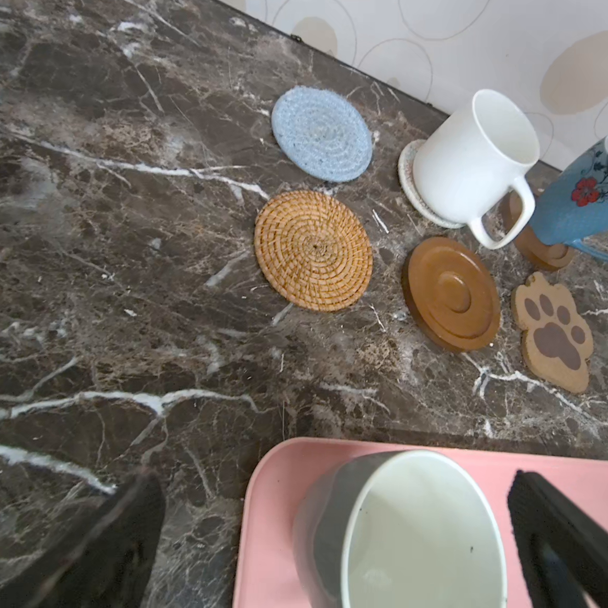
offset from gripper axis to the white mug located at (479, 153):
right 12.8 centimetres, up 5.3 centimetres
required lateral move for the tan round rattan coaster located at (312, 243):
left
forward reach from the gripper tips to the tan round rattan coaster located at (312, 243):
22.3 centimetres
measured fingertip distance to the pink rectangular tray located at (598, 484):
36.6 centimetres
